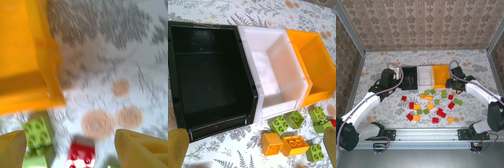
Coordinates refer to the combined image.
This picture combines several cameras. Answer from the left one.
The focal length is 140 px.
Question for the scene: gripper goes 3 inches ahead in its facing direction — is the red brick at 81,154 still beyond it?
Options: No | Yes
No

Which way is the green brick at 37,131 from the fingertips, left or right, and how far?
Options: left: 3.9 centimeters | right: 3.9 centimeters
left: 3.9 centimeters

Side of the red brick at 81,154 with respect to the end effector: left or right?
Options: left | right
right

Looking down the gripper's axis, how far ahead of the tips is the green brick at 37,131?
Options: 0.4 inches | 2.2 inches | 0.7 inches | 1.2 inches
2.2 inches

